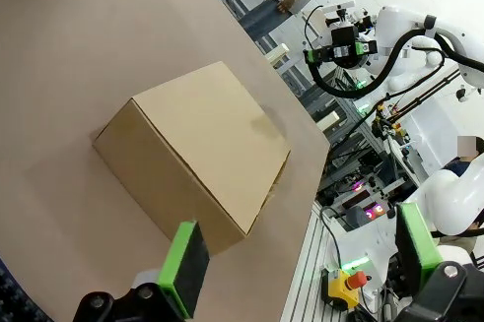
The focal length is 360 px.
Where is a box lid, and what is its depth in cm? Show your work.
Pixel: (206, 115)
Endpoints: (175, 78), (268, 191)
Apparent span = sqrt((268 - 175)^2 + (191 - 78)^2) = 146 px
Real span ≈ 17.7 cm
Depth = focal length * real span / apparent span = 360 * 17.7 / 146 = 43.6 cm
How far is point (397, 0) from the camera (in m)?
3.776
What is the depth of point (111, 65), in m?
0.450
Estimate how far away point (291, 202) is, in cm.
65.1
